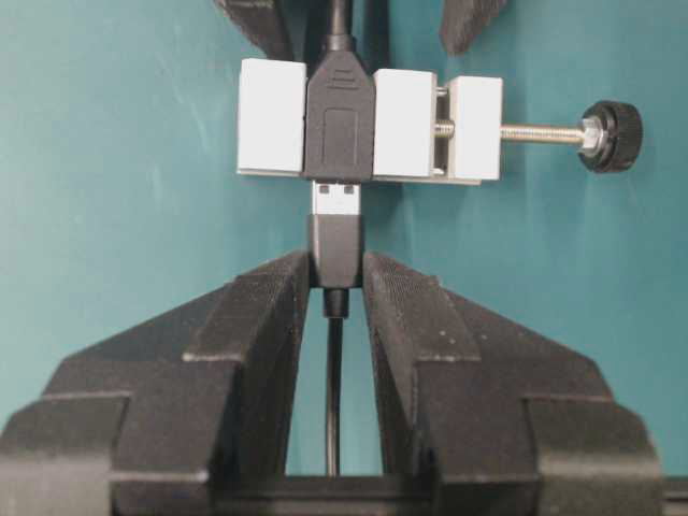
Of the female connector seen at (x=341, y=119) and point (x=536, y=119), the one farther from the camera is point (x=536, y=119).
